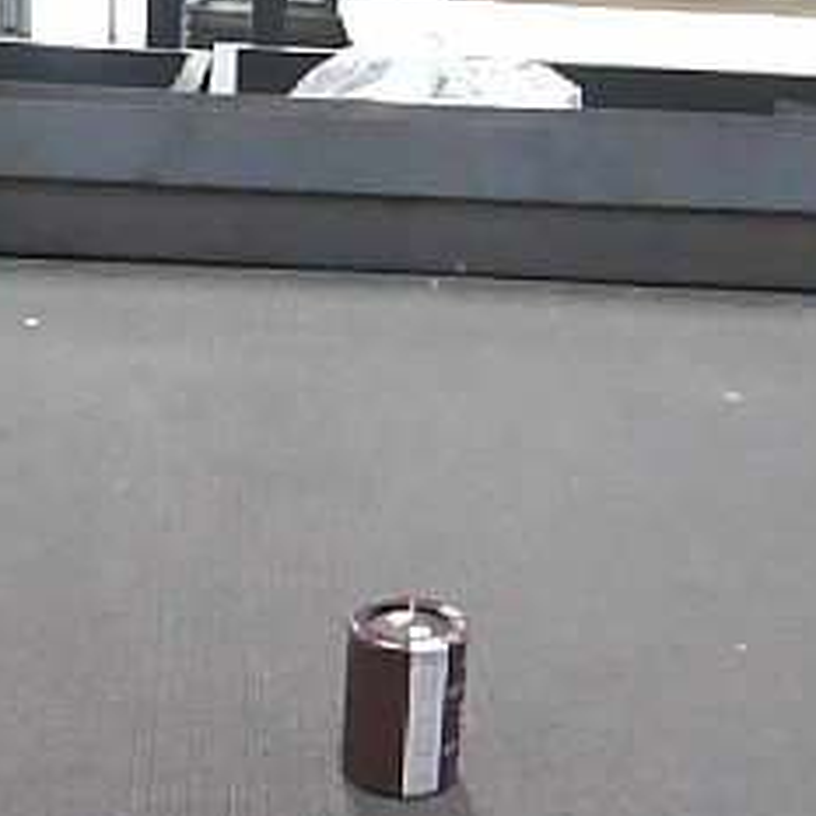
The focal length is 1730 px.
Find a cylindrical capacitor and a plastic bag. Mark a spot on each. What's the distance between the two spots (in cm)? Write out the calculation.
Cylindrical capacitor: at (408, 642), depth: about 41.2 cm
Plastic bag: at (369, 71), depth: about 155.3 cm
Difference across the image: about 44.3 cm
Depth difference = 155.3 - 41.2 = 114.1 cm
Total distance = sqrt(difference across the image^2 + depth difference^2) = sqrt(44.3^2 + 114.1^2) = 122.4 cm
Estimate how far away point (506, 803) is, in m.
0.43
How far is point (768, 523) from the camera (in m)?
0.61
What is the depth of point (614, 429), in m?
0.69
